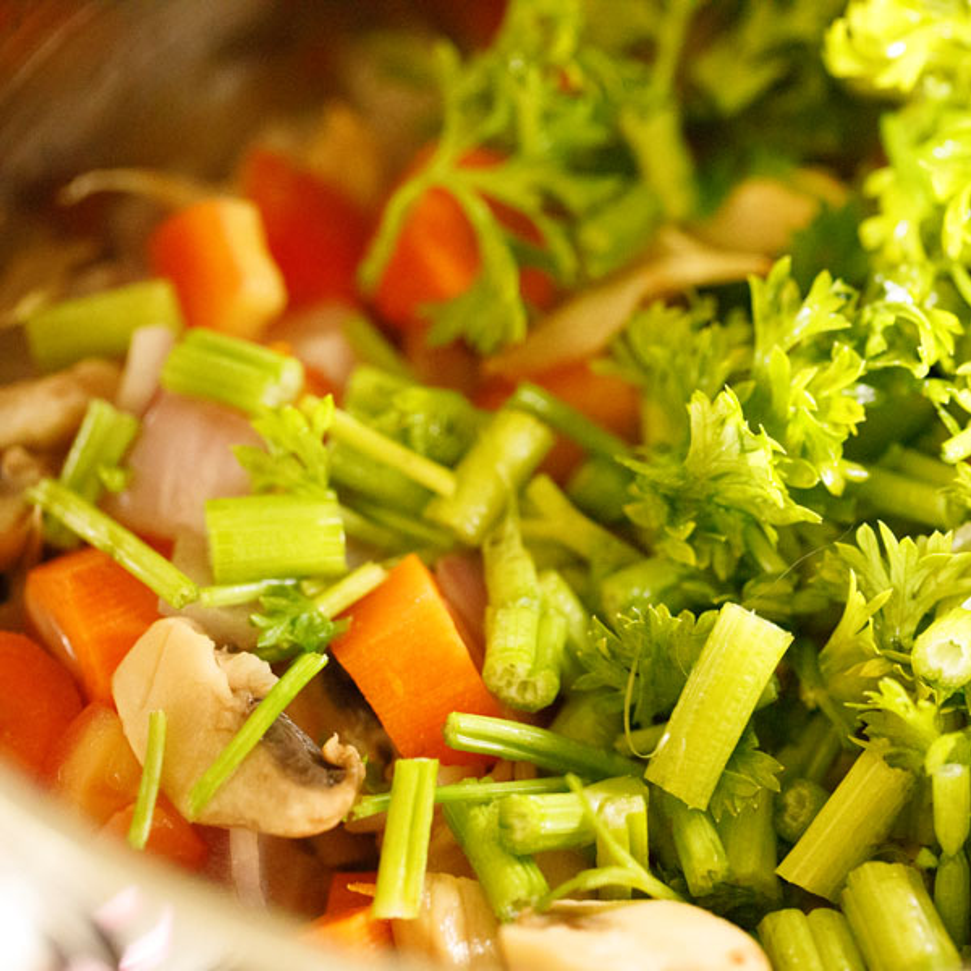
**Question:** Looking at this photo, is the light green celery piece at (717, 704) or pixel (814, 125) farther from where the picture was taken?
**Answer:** Pixel (814, 125).

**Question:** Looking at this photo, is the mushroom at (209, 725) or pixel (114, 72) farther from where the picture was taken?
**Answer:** Pixel (114, 72).

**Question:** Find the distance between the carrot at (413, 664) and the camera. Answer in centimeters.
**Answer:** Approximately 23.1 centimeters.

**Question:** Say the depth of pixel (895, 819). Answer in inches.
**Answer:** Approximately 8.6 inches.

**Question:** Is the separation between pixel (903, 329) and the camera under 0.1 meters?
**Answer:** No.

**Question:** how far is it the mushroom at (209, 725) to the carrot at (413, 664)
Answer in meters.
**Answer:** Approximately 0.027 meters.

